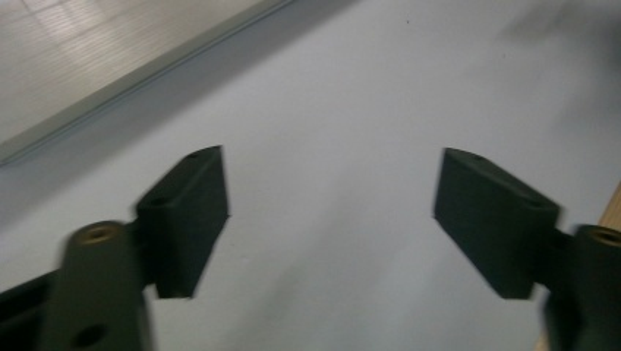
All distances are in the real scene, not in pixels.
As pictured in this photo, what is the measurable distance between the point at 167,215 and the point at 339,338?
104mm

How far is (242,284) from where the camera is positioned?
5.99 inches

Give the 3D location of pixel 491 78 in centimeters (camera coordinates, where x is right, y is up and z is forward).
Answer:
(13.4, 7.3, 23.5)

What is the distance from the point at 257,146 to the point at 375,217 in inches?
3.28

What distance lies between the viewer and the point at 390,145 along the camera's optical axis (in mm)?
199

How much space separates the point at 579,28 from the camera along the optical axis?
0.884ft

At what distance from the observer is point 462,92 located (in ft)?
0.741

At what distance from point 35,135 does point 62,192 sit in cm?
4.2

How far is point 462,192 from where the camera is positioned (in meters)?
0.092

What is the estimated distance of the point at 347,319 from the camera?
14.4 centimetres

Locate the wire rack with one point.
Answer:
(138, 72)

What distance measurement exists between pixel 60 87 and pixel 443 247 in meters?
0.251

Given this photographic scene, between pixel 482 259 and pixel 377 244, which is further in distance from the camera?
pixel 377 244

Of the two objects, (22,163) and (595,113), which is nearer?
(22,163)

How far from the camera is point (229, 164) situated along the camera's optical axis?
19.0 cm

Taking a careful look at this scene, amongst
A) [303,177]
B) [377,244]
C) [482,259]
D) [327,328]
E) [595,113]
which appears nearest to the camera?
[482,259]

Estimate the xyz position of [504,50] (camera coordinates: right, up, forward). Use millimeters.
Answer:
(155, 101, 253)

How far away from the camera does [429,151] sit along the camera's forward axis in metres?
0.197
